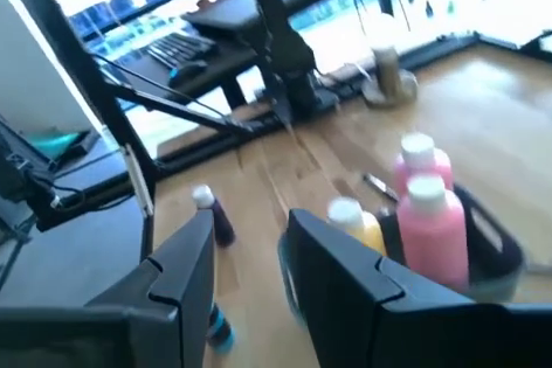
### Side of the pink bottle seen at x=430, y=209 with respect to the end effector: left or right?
right

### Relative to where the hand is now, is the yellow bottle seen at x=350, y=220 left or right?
right

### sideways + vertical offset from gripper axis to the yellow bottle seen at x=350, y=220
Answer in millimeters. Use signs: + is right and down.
92, 97

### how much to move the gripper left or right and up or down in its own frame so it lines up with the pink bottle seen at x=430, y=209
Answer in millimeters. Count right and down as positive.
152, 85

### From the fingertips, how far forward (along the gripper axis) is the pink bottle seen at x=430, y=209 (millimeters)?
165

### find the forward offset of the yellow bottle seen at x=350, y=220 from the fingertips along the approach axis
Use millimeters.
170

